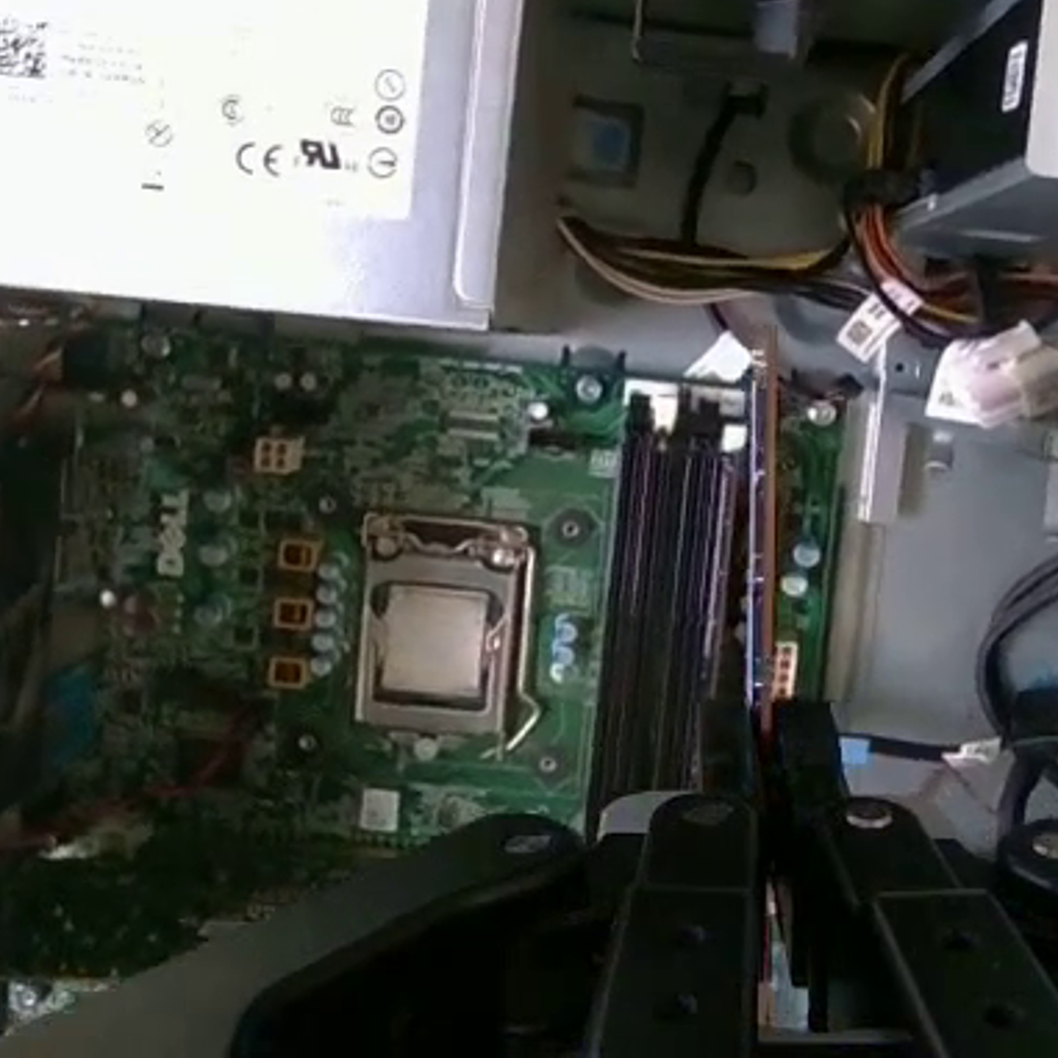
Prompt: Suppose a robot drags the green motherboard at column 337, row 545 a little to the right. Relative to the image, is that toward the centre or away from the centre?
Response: toward the centre

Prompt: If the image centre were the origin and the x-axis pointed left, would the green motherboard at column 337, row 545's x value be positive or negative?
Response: positive

